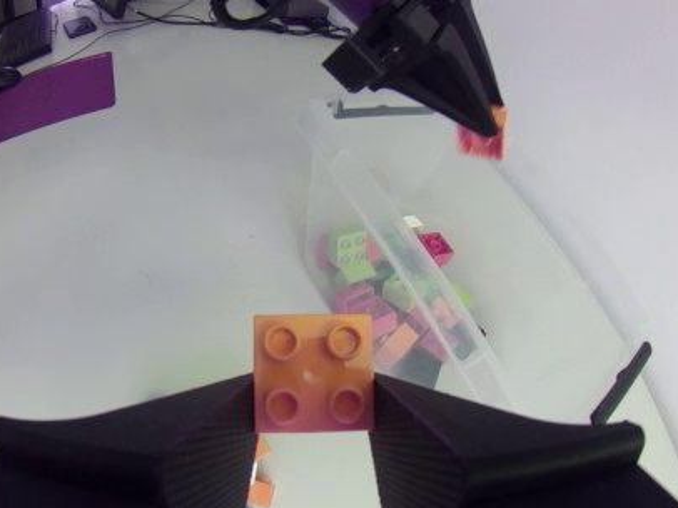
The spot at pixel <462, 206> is 2.3 in above the work surface.
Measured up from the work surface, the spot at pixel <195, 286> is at 0.0 in.
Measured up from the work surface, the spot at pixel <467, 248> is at 1.7 in.
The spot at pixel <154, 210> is 0.0 in above the work surface.
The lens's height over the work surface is 12.4 in.
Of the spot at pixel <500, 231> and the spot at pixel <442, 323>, the spot at pixel <500, 231> is lower.
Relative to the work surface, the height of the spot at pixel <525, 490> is 10.8 in.
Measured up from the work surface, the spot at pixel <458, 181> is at 2.6 in.
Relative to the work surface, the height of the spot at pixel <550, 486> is 10.9 in.
